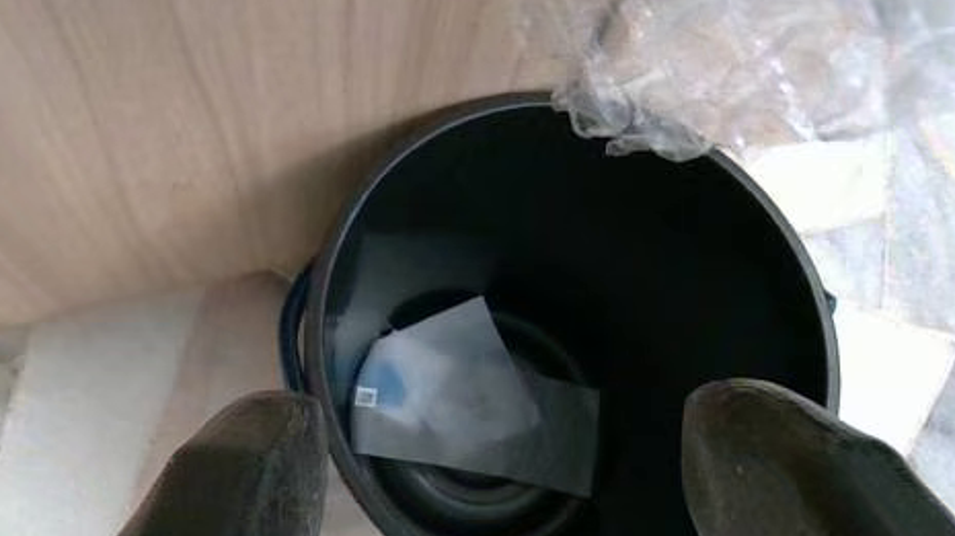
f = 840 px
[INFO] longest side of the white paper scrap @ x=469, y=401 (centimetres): 20
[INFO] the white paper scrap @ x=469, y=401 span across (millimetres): 129
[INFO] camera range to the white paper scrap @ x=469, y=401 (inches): 27
